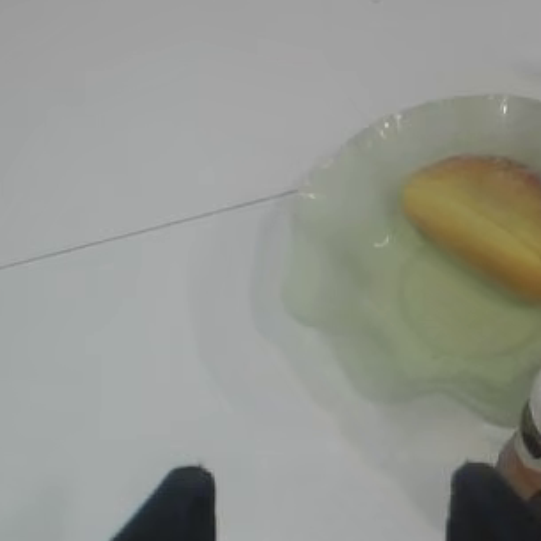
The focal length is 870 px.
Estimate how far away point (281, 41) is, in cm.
67.4
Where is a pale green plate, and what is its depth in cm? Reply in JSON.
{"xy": [412, 321], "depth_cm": 52.1}
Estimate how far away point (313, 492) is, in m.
0.476
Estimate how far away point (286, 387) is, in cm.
51.3
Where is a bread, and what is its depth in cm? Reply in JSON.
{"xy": [492, 211], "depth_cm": 48.6}
